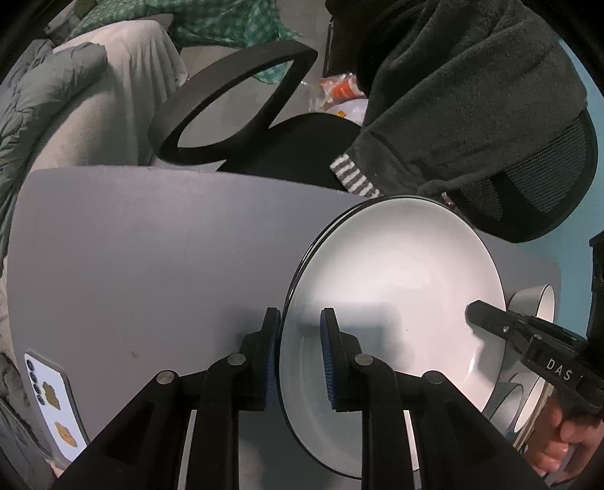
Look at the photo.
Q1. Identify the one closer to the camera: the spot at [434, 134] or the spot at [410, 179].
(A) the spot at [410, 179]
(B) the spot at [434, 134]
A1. B

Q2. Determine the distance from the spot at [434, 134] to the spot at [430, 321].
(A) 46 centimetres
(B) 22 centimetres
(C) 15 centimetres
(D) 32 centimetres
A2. D

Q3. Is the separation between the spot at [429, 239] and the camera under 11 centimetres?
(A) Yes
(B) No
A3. B

